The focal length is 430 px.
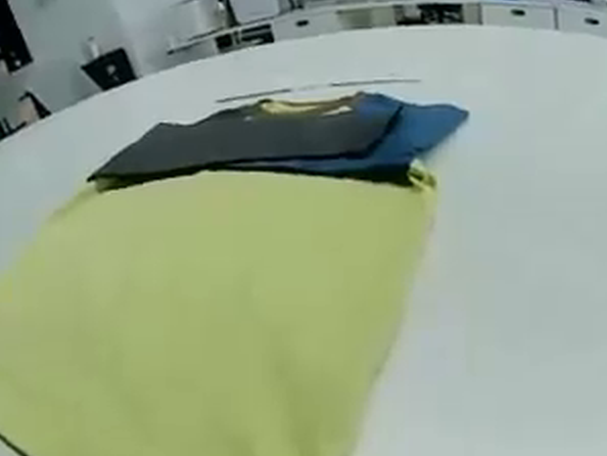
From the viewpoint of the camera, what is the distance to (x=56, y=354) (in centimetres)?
20.5

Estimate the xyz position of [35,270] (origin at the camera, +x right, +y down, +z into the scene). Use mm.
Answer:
(-219, 25, 305)

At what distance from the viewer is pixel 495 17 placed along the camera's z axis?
6.311 feet

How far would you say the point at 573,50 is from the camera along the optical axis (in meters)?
0.631

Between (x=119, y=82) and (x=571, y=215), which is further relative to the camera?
(x=119, y=82)

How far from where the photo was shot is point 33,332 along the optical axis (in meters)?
0.229

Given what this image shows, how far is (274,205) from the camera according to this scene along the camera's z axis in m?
0.283

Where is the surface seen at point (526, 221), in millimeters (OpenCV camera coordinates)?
(123, -10, 218)

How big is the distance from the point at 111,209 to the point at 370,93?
29.0 cm

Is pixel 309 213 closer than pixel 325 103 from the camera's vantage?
Yes

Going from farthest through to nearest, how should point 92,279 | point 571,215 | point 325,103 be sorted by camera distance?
point 325,103, point 92,279, point 571,215

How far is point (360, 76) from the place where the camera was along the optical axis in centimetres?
57.0

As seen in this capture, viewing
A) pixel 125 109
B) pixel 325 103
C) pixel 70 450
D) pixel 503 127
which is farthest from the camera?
pixel 125 109

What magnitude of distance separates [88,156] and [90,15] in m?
2.718

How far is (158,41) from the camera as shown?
2.857 meters

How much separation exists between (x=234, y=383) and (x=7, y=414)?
0.133 m

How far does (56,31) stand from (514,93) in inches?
132.44

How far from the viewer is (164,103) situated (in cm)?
76.8

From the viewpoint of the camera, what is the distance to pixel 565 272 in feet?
0.587

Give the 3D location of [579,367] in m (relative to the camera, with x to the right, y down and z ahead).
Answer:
(0.107, 0.045, 0.134)

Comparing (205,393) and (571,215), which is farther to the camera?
(571,215)

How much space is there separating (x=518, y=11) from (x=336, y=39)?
155.7 cm

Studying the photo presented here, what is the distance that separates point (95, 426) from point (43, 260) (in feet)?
0.702
